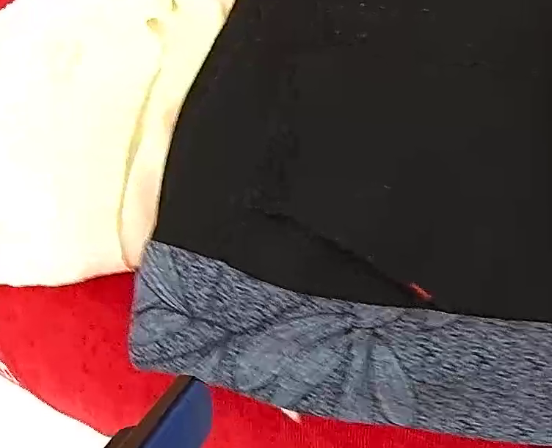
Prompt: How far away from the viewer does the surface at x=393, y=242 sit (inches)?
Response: 8 inches

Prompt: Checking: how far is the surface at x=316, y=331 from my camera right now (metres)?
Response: 0.19 metres

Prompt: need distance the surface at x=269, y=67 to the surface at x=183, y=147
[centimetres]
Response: 6 centimetres

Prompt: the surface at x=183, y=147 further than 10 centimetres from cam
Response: Yes

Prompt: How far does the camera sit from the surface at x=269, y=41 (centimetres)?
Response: 25 centimetres

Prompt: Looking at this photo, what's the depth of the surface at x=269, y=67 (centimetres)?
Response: 24 centimetres

